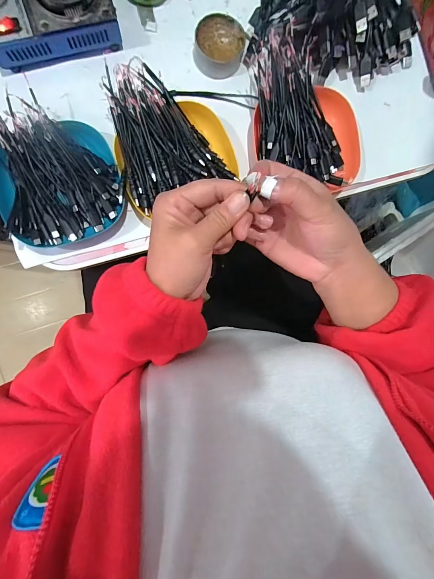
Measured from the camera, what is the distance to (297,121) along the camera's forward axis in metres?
0.361

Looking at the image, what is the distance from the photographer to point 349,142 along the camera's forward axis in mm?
393

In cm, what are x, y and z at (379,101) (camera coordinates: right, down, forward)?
(23.0, -26.6, 42.4)

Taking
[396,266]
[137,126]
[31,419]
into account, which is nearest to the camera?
[31,419]

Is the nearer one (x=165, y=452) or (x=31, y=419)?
(x=165, y=452)

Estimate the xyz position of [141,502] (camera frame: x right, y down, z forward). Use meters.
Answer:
(-0.045, 0.125, 0.176)

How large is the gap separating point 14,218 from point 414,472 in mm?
422

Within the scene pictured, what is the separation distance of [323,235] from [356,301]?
3.16 inches

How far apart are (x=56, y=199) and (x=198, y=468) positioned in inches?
12.71

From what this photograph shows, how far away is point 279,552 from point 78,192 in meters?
0.373

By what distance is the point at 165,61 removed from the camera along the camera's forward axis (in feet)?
1.274

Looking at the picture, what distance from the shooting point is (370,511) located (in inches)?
6.66

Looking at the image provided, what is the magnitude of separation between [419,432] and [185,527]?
6.32 inches

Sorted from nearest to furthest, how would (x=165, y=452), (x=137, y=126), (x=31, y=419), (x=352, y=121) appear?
(x=165, y=452), (x=31, y=419), (x=137, y=126), (x=352, y=121)

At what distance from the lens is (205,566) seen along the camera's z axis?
15.2cm

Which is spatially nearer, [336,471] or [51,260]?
[336,471]

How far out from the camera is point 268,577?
148 mm

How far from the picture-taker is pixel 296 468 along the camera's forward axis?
0.192m

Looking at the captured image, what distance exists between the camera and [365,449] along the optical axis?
0.653 feet

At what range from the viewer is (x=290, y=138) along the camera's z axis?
0.366m

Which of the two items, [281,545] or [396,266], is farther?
[396,266]

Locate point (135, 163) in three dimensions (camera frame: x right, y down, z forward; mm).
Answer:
(-94, -146, 348)

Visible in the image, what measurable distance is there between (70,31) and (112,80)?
0.083 meters
